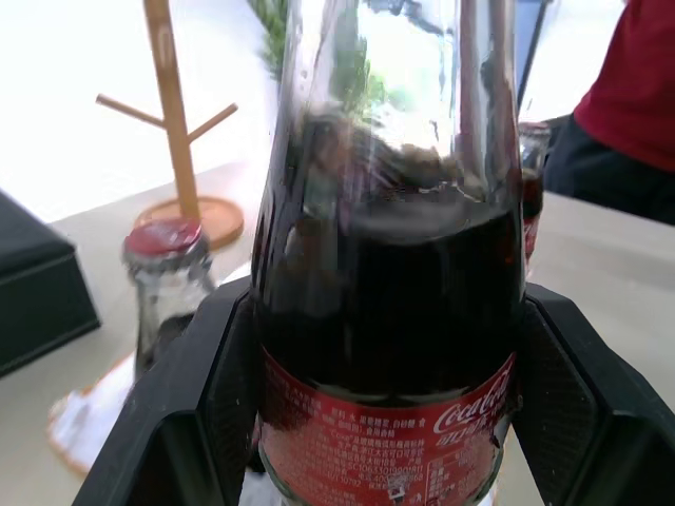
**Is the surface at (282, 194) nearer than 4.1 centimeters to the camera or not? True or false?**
False

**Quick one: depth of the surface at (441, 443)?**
6.8 centimeters

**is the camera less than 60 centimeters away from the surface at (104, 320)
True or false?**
True

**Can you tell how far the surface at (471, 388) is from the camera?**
6.7 centimeters

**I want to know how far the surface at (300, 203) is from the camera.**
6.7 centimeters

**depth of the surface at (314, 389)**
6.8 centimeters

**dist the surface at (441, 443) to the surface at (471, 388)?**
1.0 centimeters

